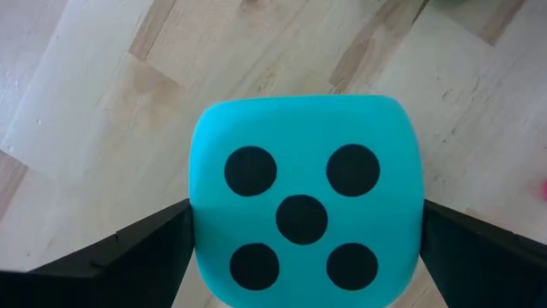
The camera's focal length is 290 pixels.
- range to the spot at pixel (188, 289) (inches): 7.4
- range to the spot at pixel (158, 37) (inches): 6.7
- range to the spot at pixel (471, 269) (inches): 3.0
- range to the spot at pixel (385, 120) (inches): 3.6
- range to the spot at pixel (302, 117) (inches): 3.6
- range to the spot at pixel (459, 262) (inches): 3.1
